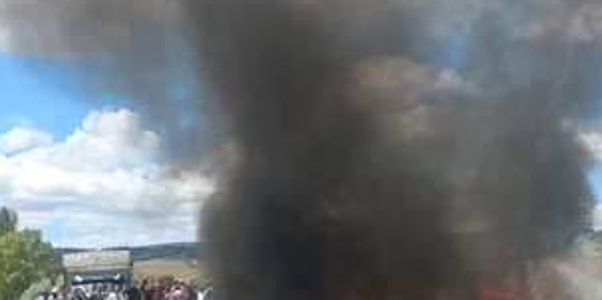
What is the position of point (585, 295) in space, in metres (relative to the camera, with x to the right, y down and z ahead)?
(4.09, 2.09, 15.43)

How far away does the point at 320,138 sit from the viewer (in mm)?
13256

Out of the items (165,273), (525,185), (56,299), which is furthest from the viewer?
(165,273)

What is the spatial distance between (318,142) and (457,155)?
5.61ft

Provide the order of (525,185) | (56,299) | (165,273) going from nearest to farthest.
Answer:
1. (525,185)
2. (56,299)
3. (165,273)

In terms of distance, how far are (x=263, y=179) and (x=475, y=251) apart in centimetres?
273

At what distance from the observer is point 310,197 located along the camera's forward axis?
1317 centimetres

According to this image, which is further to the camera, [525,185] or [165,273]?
[165,273]

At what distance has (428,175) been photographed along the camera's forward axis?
13.0 m

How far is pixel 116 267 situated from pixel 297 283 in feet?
79.9

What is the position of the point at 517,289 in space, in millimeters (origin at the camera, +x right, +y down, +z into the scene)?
(2651, 1705, 13095)

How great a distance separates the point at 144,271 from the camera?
46.6 meters

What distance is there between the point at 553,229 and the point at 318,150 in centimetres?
302

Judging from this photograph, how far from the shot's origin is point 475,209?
13.0 m

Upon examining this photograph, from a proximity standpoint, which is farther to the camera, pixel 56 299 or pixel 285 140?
pixel 56 299

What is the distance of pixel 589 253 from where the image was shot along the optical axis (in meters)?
15.3

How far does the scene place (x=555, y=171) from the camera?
41.7 ft

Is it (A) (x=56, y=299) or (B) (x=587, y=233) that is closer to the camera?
(B) (x=587, y=233)

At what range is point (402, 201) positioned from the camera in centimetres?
1299

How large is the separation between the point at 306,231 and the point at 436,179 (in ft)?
5.56

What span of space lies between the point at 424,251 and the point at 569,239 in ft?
6.28

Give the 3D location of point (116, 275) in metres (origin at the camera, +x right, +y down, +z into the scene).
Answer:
(-6.23, 4.23, 35.85)

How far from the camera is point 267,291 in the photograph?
1310 cm
